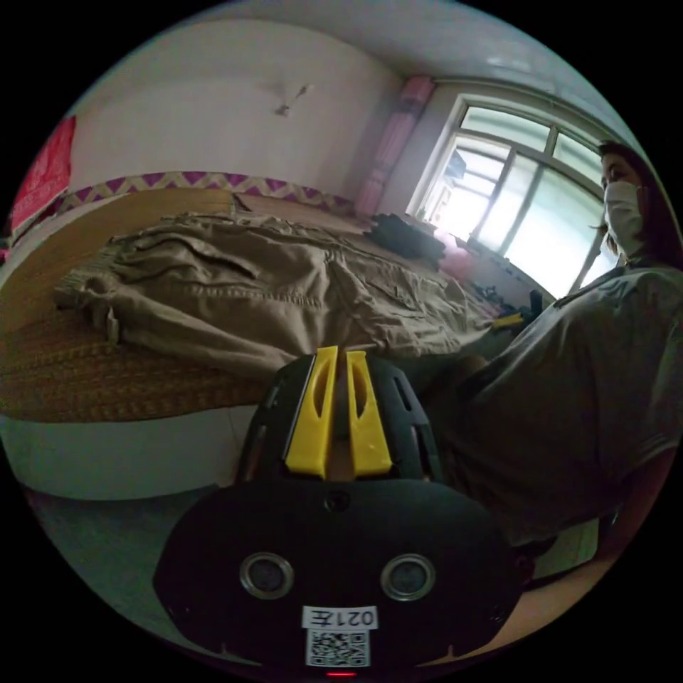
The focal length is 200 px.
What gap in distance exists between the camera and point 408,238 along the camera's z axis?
3.474 ft

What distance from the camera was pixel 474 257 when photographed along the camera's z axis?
1.601 meters

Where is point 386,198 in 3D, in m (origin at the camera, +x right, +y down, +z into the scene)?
(0.529, -1.953, 2.190)

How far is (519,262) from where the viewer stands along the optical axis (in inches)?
56.93

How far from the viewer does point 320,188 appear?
6.990 ft

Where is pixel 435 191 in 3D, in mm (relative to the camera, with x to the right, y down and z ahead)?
(1083, -1903, 1876)

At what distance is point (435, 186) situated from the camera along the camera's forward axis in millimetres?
1843

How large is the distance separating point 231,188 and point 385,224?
1.832 metres

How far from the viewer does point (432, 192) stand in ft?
6.174

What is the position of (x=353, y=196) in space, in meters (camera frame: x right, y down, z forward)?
(0.109, -2.159, 2.424)

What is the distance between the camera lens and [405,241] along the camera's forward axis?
42.13 inches

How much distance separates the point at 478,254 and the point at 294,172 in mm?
2247

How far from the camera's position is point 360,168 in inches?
84.24

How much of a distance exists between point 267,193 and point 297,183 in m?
0.387

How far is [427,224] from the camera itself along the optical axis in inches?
77.92
